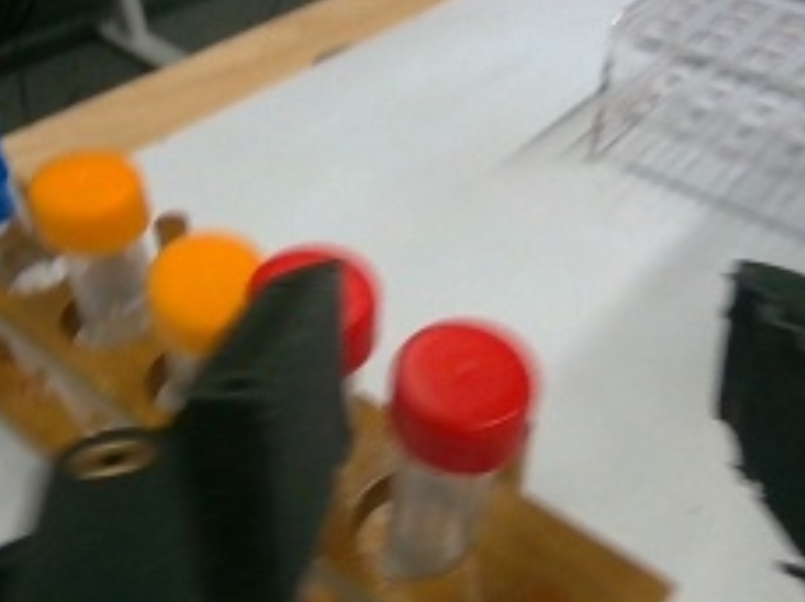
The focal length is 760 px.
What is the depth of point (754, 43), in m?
0.333
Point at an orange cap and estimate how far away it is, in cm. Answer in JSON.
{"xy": [85, 197], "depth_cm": 14.4}
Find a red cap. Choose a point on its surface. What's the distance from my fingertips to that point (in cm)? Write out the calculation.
Where the fingertips would meet: pixel (530, 345), depth ≈ 11.4 cm
Red cap: pixel (463, 372), depth ≈ 10.8 cm
Ahead = object depth - fingertip depth = 10.8 - 11.4 = -0.6 cm
Right of the fingertips ≈ -1.0 cm
Down from the fingertips ≈ 0.4 cm
Total distance = √(ahead² + right² + down²) = √((-0.6)² + (-1.0)² + 0.4²) = 1.2 cm
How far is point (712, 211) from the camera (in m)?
0.358
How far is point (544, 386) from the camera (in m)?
0.277
